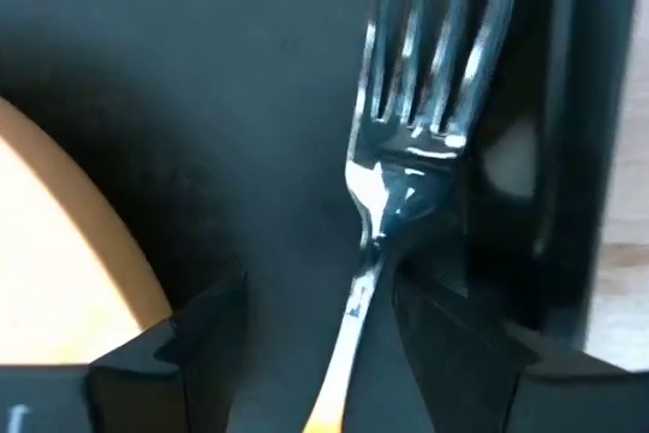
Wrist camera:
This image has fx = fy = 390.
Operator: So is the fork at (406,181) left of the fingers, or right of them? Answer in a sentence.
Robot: Aligning the TCP with the fork at (406,181) requires a shift to the right.
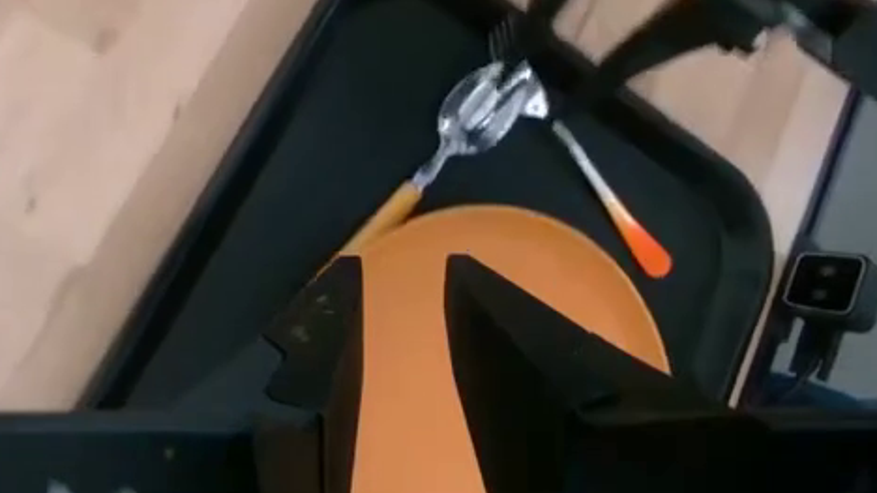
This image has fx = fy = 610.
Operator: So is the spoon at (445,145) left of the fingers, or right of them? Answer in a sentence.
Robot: Aligning the TCP with the spoon at (445,145) requires a shift to the right.
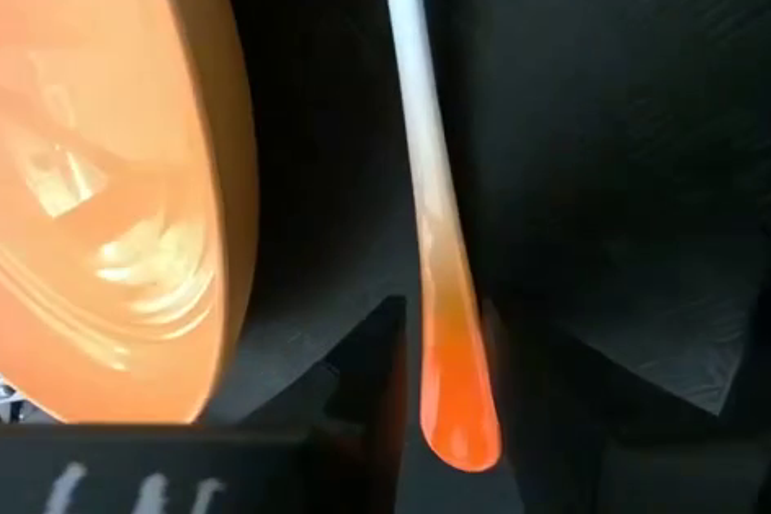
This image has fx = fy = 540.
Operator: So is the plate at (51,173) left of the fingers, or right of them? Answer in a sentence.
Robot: Aligning the TCP with the plate at (51,173) requires a shift to the left.
